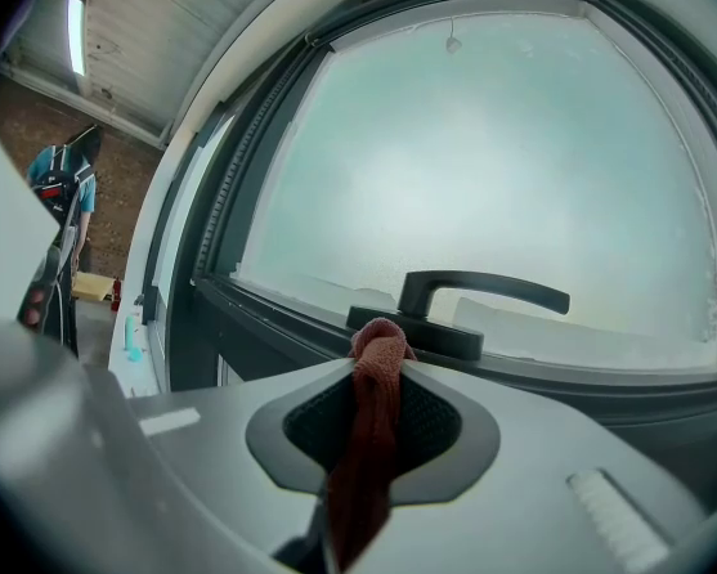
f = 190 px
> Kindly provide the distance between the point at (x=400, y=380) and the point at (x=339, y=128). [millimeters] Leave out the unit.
394
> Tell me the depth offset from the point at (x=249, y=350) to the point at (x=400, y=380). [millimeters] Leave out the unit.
-128
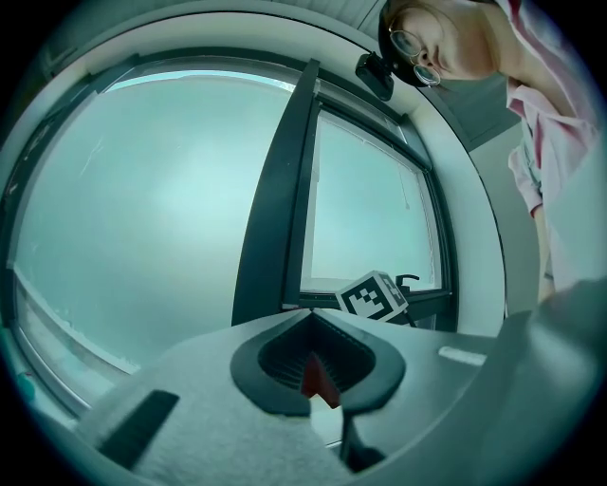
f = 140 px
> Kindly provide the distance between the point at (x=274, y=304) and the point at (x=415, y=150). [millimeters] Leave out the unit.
1333
